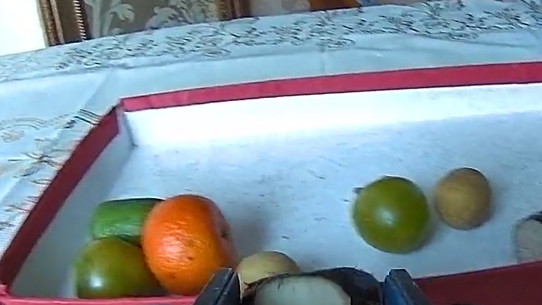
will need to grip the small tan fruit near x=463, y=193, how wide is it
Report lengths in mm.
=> 27
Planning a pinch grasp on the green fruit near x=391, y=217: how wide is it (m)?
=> 0.034
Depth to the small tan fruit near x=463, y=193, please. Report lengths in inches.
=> 9.9
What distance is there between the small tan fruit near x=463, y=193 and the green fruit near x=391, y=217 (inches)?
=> 1.5
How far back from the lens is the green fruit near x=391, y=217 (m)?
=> 0.240
